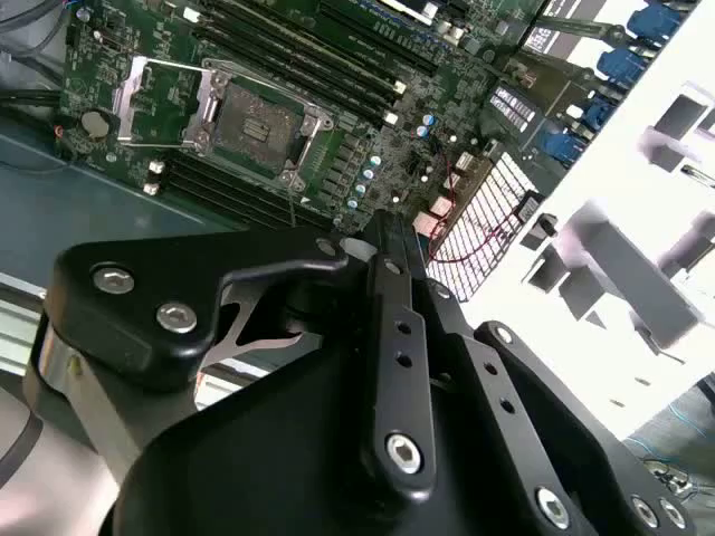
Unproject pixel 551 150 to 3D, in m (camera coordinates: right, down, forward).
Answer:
(0.098, -0.058, 0.221)

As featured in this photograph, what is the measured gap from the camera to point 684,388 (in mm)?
492

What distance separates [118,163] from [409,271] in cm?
32.4

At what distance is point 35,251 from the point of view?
0.269 m

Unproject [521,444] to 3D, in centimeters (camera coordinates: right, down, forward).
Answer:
(2.7, 3.0, 7.3)

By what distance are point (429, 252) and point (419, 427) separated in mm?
292

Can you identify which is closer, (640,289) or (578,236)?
(640,289)

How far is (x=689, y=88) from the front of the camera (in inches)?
11.47

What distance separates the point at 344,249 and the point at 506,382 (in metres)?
0.052

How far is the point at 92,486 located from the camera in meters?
0.390

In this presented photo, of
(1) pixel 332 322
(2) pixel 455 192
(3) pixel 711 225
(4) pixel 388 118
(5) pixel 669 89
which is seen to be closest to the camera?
(1) pixel 332 322

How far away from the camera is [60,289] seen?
7.0 cm

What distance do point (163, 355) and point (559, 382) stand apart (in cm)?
8.4

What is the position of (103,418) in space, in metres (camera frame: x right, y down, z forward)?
(-0.039, 0.024, 0.068)

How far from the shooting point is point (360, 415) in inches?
2.68

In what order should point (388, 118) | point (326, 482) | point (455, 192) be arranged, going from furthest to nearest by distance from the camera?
1. point (455, 192)
2. point (388, 118)
3. point (326, 482)

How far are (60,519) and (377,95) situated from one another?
1.403 feet

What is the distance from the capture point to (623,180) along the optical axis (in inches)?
14.30

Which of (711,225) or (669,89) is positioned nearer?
(669,89)

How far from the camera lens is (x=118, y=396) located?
2.65 inches

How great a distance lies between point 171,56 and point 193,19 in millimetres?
41

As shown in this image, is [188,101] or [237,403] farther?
[188,101]

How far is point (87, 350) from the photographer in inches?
2.78
